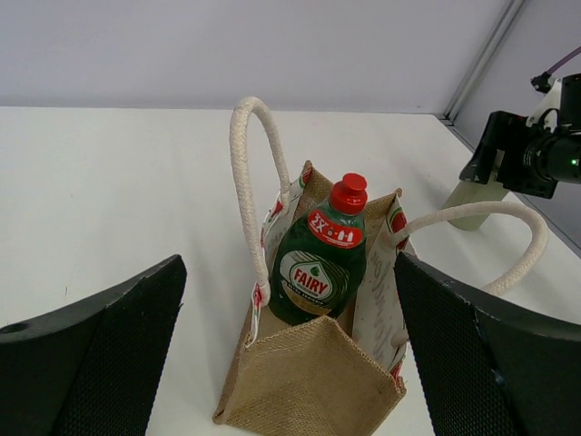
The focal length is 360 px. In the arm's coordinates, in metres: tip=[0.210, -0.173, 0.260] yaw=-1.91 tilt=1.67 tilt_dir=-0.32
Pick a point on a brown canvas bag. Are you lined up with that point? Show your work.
Brown canvas bag: pixel (313, 386)
Where the gripper would land if it went straight down: (238, 426)
Error right in the image ~ 0.053 m
Error up in the image ~ 0.013 m
Image right, in the arm's axes = (cos(yaw), sin(yaw)) = (cos(-1.91), sin(-1.91)) = (-0.333, -0.943)
Image up, in the arm's axes = (-sin(yaw), cos(yaw)) = (0.943, -0.333)
Move = error right * image right + error up * image up = 0.053 * (-0.333, -0.943) + 0.013 * (0.943, -0.333) = (-0.005, -0.054) m
Goal = tip + move = (0.210, -0.173) + (-0.005, -0.054) = (0.205, -0.227) m
Distance to move = sqrt((-0.005)**2 + (-0.054)**2) = 0.054 m
Lined up (within 0.02 m)? 0.054 >= 0.02, so no
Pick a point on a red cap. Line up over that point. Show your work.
Red cap: pixel (349, 195)
Where the gripper would land if it went straight down: (238, 426)
Error right in the image ~ 0.062 m
Error up in the image ~ 0.128 m
Image right, in the arm's axes = (cos(yaw), sin(yaw)) = (cos(-1.91), sin(-1.91)) = (-0.333, -0.943)
Image up, in the arm's axes = (-sin(yaw), cos(yaw)) = (0.943, -0.333)
Move = error right * image right + error up * image up = 0.062 * (-0.333, -0.943) + 0.128 * (0.943, -0.333) = (0.100, -0.101) m
Goal = tip + move = (0.210, -0.173) + (0.100, -0.101) = (0.310, -0.274) m
Distance to move = sqrt(0.100**2 + (-0.101)**2) = 0.142 m
Lined up before the move (within 0.02 m)? 0.142 >= 0.02, so no
